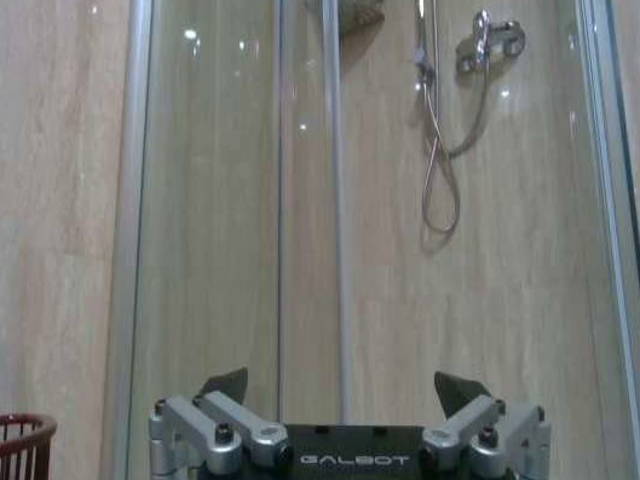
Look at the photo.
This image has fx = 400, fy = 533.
Q1. Which is nearer in depth, the spot at (403, 90) or the spot at (581, 469)?
A1. That's the spot at (581, 469).

Q2. Which is nearer in depth, the spot at (228, 13) or the spot at (622, 17)?
A2. That's the spot at (228, 13).

Q3. Which is nearer in depth, the spot at (636, 163) or the spot at (4, 55)?
A3. That's the spot at (4, 55).

Q4. What's the z-distance of the spot at (55, 201) from the camera (centimeters)?
A4. Depth: 72.6 cm.

Q5. what is distance between the spot at (228, 13) and the spot at (581, 469)
Measure in centimeters.
A5. Best guess: 122.7 cm.

Q6. Kindly provide the distance between the spot at (403, 90) and the spot at (636, 163). Measure in centimeters.
A6. I'd say 74.9 cm.

